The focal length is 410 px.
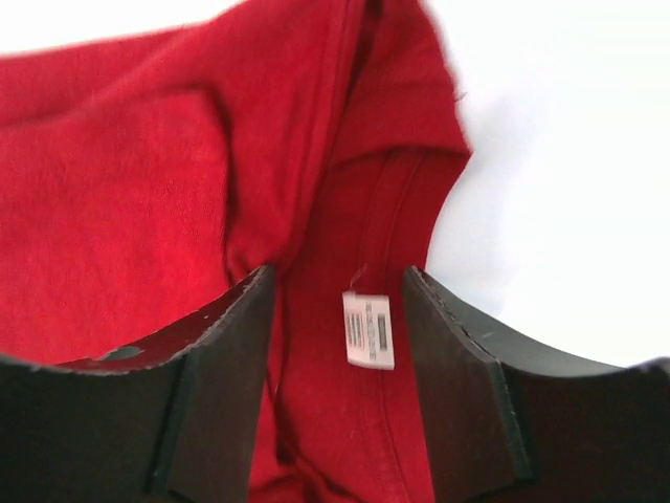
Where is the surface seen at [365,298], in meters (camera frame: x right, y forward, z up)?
(0.013, 0.170, -0.020)

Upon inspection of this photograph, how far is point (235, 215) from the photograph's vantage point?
17.3cm

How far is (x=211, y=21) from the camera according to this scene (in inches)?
6.17

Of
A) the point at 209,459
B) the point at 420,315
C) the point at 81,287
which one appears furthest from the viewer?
the point at 81,287

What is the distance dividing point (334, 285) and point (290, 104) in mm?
75

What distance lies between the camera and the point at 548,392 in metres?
0.057

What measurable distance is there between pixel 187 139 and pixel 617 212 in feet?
0.554

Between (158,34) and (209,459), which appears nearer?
(209,459)

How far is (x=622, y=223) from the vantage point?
155 mm

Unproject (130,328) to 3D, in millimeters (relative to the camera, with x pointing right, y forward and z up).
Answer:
(-94, 191, -37)

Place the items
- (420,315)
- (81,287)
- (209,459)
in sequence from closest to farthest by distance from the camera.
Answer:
(209,459) → (420,315) → (81,287)

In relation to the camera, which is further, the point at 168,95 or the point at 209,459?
the point at 168,95

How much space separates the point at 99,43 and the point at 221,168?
76 millimetres

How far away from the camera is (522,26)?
153mm

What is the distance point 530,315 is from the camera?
0.538ft

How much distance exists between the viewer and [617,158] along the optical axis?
0.154 m

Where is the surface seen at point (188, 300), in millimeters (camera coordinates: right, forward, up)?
(-64, 182, -23)

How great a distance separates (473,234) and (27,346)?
0.219 metres

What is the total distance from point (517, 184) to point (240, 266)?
117 millimetres

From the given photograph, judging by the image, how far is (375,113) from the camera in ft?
0.528

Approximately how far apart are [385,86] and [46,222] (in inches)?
6.42

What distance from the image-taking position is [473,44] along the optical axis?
155 mm

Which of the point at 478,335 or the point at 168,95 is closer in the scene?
the point at 478,335
